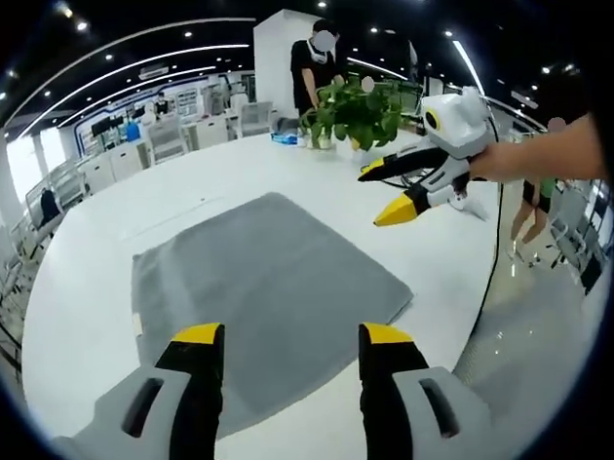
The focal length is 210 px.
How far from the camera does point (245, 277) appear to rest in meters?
0.287

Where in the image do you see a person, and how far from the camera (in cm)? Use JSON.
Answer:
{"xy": [317, 63], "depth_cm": 123.8}

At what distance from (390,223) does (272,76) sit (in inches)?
146.31

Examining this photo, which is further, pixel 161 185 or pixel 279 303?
pixel 161 185

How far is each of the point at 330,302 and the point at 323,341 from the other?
5.7 cm

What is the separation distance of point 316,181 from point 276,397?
50.3 centimetres

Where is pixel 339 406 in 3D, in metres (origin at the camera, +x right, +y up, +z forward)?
(0.036, -0.182, 0.153)

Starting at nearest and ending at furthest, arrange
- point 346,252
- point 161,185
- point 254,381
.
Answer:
point 254,381 → point 346,252 → point 161,185

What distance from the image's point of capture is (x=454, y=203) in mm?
470

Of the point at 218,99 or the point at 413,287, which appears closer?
the point at 413,287

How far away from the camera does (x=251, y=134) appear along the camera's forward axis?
247.3 centimetres

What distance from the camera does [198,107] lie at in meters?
2.883

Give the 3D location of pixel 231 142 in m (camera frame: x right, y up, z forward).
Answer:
(-0.395, 0.461, 0.969)

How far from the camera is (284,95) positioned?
272.6cm

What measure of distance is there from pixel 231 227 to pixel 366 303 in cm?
27.9

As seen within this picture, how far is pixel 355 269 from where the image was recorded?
30.7 centimetres

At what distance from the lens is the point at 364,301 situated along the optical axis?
0.855 ft

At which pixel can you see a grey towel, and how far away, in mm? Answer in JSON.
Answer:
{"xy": [273, 287], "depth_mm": 275}

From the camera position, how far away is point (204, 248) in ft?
1.089

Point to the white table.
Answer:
(112, 239)

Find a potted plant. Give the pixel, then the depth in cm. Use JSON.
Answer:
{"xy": [356, 112], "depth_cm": 57.2}
